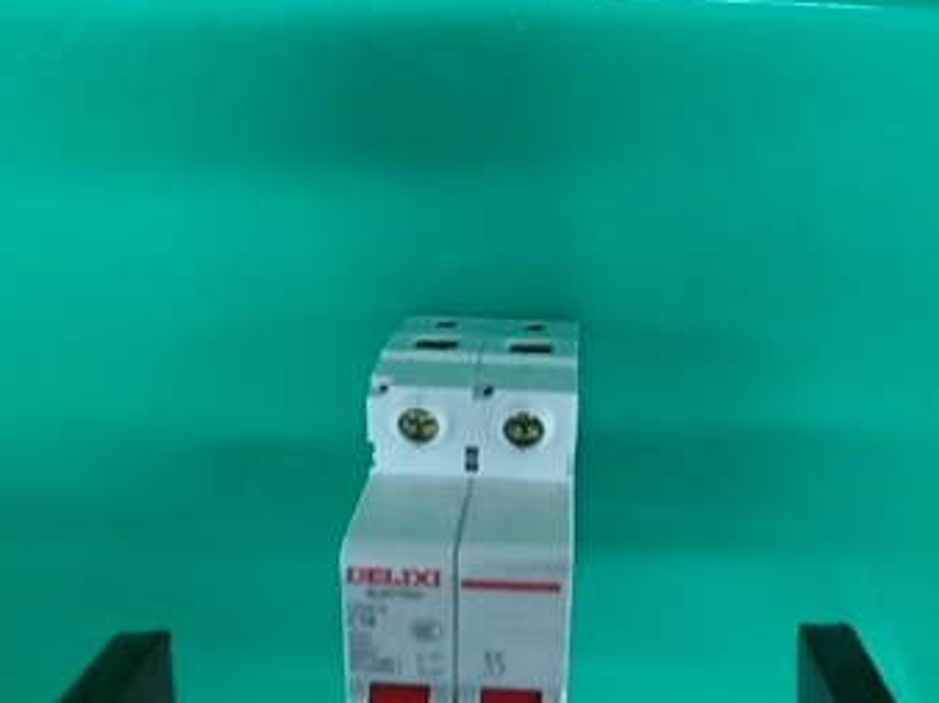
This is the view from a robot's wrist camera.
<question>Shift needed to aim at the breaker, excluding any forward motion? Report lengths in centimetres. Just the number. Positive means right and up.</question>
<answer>-0.4, 1.2</answer>
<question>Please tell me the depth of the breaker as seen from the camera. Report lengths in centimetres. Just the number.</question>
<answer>16.4</answer>
